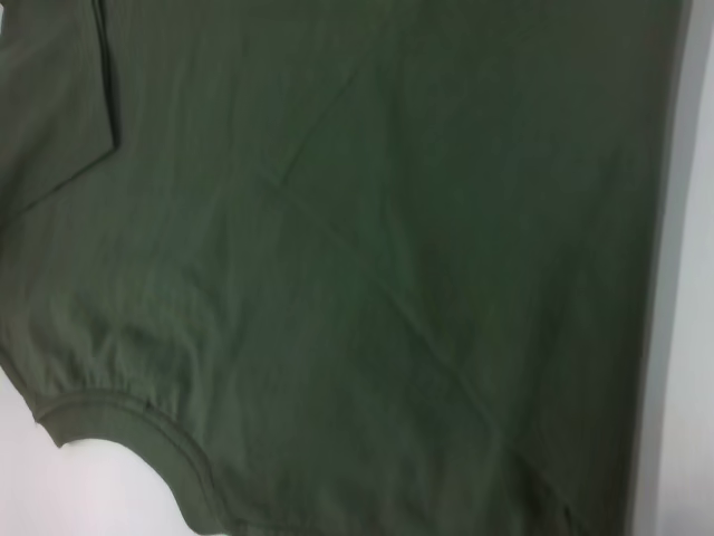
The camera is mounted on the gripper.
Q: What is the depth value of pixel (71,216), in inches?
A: Close to 16.4 in.
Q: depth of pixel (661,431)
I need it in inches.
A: Approximately 7.8 in.
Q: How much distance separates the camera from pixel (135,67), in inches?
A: The depth is 15.1 in.
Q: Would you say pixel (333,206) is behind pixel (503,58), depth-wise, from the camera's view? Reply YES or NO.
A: YES
